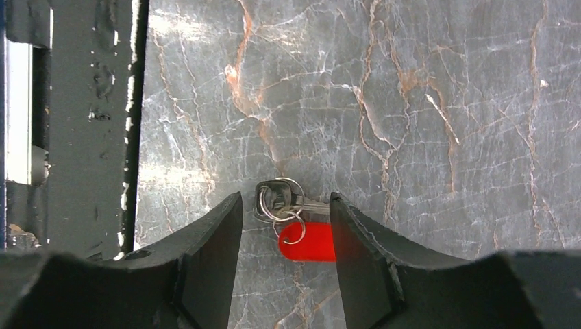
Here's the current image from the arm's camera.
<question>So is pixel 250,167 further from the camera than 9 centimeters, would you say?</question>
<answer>Yes</answer>
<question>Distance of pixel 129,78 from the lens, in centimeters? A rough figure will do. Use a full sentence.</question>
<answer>The camera is separated from pixel 129,78 by 15 centimeters.</answer>
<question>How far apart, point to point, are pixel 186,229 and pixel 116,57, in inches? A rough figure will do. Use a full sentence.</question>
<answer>The vector from pixel 186,229 to pixel 116,57 has a length of 4 inches.</answer>
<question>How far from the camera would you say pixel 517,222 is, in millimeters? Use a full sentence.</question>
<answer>The z-distance from the camera to pixel 517,222 is 173 millimeters.</answer>
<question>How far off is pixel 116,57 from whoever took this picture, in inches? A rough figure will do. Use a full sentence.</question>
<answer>Measured from the camera, pixel 116,57 is 6 inches away.</answer>
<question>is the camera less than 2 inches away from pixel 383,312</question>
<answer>No</answer>
